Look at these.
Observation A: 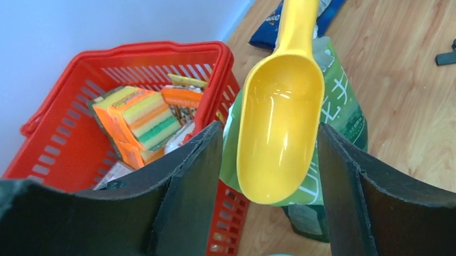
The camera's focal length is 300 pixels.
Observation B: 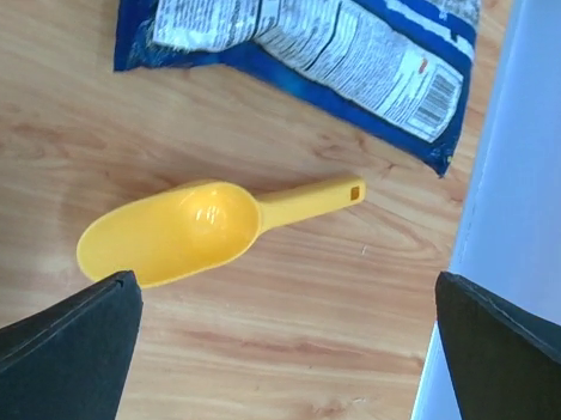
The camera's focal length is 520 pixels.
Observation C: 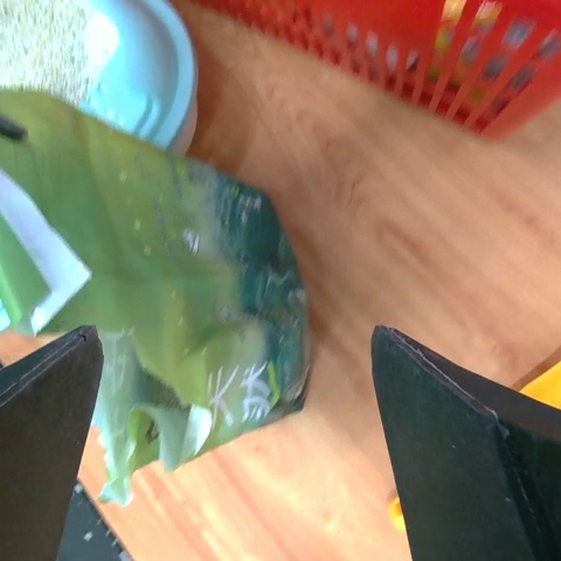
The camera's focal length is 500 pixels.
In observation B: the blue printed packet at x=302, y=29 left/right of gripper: right
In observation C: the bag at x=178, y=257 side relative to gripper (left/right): left
